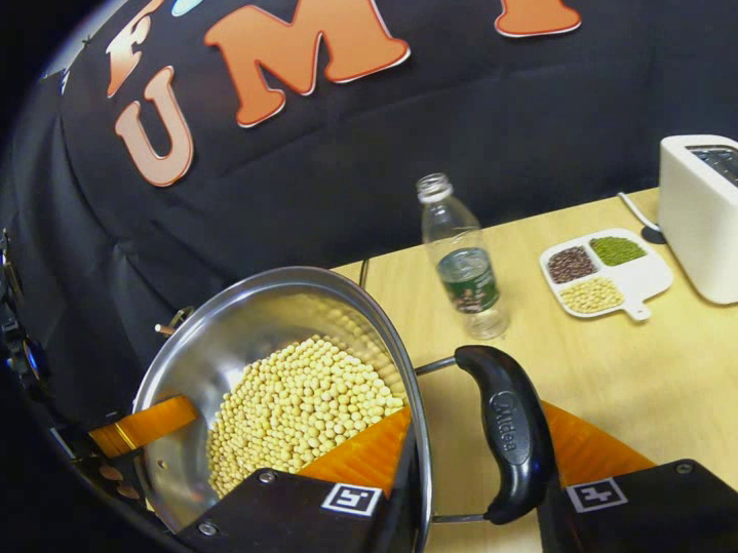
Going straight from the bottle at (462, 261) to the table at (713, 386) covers 301 mm.
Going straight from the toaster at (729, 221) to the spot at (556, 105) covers 410 mm.
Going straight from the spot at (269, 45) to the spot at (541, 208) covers 658 mm.
